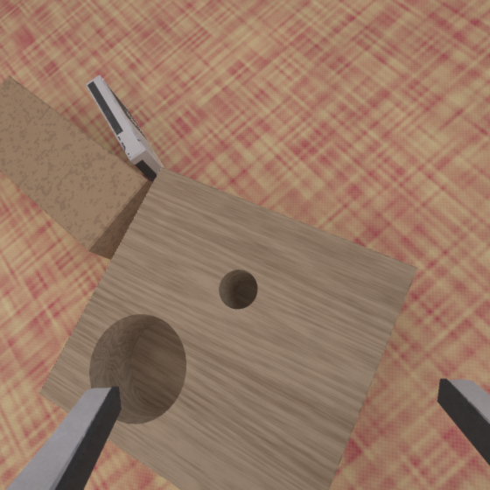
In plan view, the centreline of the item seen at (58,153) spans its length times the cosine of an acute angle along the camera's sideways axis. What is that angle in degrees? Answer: 39
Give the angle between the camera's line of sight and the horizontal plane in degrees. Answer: 72
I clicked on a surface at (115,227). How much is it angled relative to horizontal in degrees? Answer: 89
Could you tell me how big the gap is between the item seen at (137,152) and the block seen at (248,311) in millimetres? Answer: 18
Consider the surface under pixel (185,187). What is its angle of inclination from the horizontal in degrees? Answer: 0
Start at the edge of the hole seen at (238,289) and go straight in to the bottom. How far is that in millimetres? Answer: 28
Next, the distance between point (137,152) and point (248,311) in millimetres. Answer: 89
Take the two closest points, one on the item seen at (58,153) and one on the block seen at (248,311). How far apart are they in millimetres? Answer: 7
